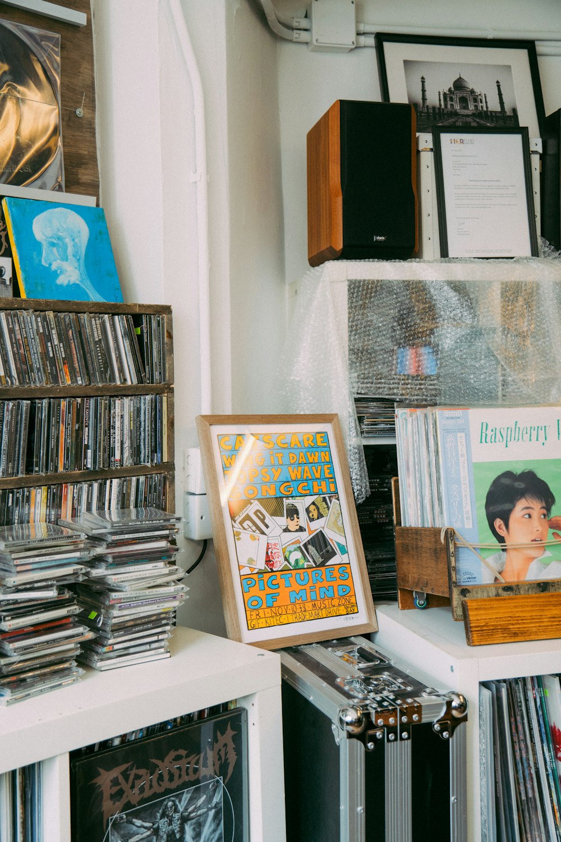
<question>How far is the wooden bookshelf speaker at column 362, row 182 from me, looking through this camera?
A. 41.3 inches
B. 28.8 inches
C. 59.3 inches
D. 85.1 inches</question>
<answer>D.</answer>
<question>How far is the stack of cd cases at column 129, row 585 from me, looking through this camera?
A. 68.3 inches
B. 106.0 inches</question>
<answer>A.</answer>
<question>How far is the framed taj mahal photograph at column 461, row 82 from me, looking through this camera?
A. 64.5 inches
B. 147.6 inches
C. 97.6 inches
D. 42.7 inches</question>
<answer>C.</answer>
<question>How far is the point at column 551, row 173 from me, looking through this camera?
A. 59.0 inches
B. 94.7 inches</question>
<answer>B.</answer>
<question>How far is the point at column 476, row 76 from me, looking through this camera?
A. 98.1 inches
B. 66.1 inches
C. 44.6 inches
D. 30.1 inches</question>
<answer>A.</answer>
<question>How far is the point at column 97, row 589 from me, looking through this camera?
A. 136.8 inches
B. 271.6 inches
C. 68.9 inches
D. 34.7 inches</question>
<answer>C.</answer>
